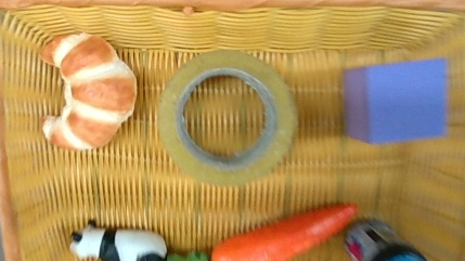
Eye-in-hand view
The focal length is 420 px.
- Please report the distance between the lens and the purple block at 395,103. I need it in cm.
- about 32.0 centimetres
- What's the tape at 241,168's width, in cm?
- about 11.1 centimetres
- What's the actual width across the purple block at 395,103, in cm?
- about 7.8 centimetres
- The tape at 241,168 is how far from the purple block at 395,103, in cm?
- about 12.9 centimetres
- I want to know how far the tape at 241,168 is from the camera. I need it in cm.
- about 34.8 centimetres
